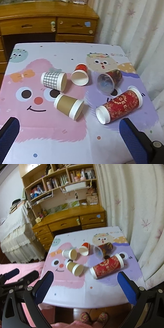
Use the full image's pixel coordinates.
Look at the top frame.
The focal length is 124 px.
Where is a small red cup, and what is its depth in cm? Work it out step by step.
Position in the image: (80, 77)
Endpoints: (76, 84), (86, 65)
Apparent size = √((86 − 76)² + (84 − 65)²) = 21 px
Real size ≈ 10.5 cm
Depth = focal length × real size / apparent size = 124 × 10.5 / 21 = 62.0 cm
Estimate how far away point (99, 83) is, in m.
0.589
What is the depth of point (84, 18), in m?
1.158
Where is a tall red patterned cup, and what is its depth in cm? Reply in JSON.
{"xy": [119, 109], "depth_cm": 44.0}
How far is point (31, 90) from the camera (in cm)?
54.9
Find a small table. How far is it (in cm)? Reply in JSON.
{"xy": [53, 147], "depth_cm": 39.3}
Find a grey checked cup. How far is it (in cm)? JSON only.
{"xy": [54, 81], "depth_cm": 51.7}
